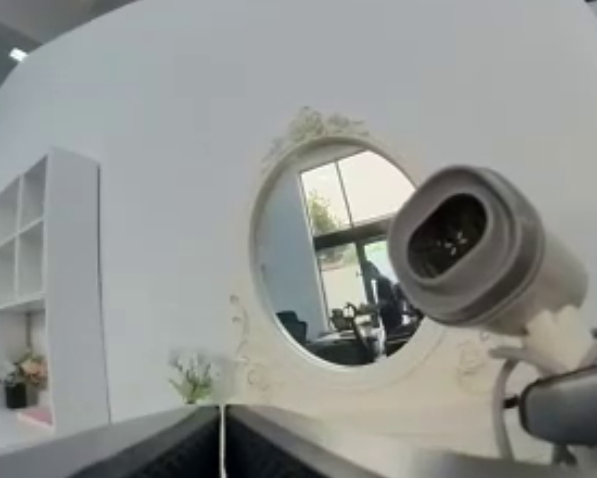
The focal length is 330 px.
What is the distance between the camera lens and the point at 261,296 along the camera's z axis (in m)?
0.86

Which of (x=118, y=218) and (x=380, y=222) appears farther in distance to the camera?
(x=118, y=218)

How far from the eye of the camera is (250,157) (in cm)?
94.1

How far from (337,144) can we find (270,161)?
7.28 inches

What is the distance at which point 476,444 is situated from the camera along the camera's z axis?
1.940 ft

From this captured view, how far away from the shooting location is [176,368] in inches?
31.65

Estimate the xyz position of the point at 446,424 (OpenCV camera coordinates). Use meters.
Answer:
(0.320, 0.376, 0.628)

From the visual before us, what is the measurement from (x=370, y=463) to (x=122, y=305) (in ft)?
3.94

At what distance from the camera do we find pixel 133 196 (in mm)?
1125

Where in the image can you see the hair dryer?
(483, 250)

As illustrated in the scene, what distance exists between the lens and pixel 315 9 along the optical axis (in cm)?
94.8

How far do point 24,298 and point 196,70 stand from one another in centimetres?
113.2

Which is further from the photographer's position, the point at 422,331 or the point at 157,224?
the point at 157,224

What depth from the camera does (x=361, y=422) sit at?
68.2cm

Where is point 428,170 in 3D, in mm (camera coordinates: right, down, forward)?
(302, -154, 753)

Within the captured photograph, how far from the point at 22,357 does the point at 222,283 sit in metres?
1.26

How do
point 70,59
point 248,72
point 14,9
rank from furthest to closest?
1. point 14,9
2. point 70,59
3. point 248,72

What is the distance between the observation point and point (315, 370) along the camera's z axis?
30.32 inches
